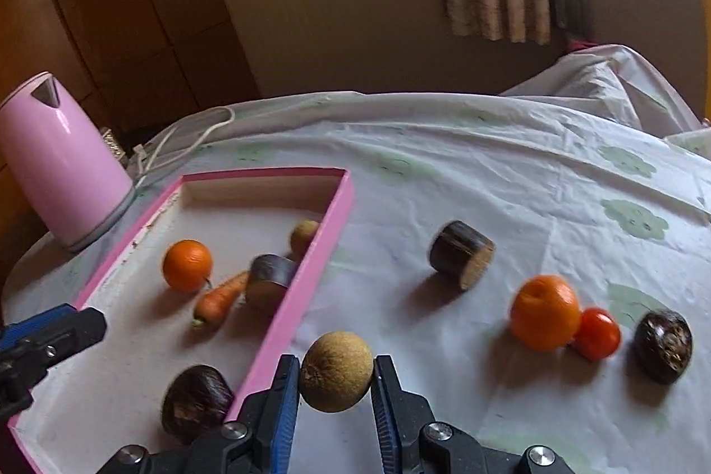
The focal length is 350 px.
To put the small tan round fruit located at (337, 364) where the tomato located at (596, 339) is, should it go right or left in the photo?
right
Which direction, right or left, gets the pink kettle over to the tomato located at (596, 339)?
right
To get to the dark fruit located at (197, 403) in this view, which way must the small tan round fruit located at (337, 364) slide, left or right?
left
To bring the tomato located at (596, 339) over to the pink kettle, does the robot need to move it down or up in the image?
up
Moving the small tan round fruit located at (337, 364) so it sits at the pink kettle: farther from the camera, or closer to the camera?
farther
